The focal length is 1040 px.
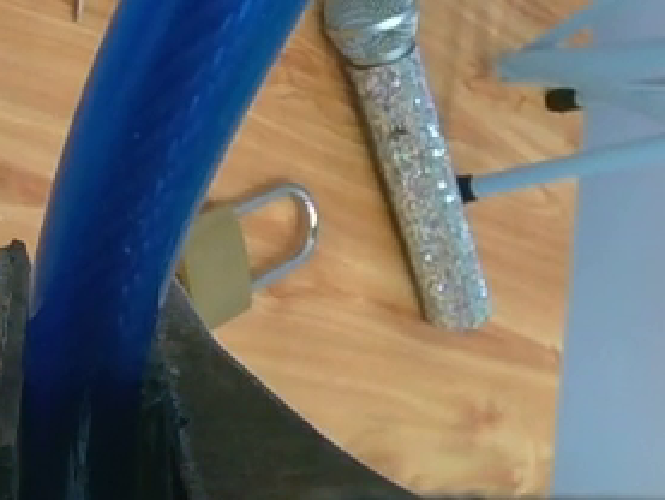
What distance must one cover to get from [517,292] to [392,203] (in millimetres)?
176

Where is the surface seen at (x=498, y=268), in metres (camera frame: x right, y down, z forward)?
(0.110, 0.011, 0.773)

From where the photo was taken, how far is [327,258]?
61.0 cm

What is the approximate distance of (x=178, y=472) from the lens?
0.255 feet

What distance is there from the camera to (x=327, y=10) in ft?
1.917

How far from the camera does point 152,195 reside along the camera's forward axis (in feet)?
0.281

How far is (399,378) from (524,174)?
14.7cm

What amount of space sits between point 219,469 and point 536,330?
75.8cm

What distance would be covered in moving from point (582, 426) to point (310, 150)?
419 millimetres

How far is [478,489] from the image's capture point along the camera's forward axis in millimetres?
759

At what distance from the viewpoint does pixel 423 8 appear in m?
0.686

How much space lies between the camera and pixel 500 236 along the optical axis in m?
0.777

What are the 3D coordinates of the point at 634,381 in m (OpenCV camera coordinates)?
(0.226, 0.098, 0.889)

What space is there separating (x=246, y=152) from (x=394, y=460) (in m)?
0.231

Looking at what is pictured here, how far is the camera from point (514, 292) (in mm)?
796

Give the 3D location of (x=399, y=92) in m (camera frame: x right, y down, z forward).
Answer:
(0.035, -0.089, 0.599)

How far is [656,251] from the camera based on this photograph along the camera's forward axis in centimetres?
89.4
